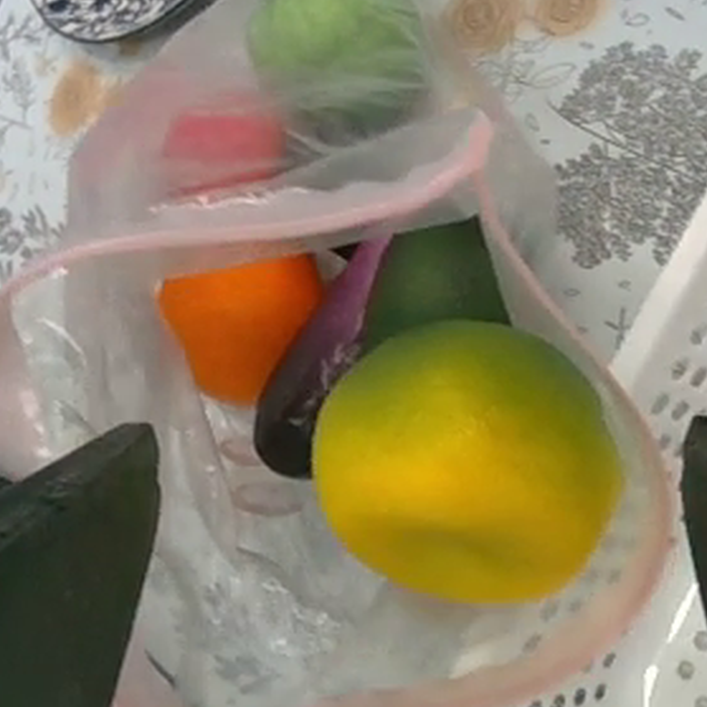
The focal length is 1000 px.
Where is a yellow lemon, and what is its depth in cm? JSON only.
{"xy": [464, 467], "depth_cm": 21.4}
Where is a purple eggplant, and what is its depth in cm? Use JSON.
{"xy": [323, 348], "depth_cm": 37.6}
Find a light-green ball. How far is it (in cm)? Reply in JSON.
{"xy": [335, 36], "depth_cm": 38.8}
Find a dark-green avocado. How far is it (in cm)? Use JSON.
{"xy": [437, 272], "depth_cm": 33.5}
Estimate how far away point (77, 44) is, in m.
0.59
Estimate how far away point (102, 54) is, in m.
0.58
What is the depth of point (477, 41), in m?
0.43
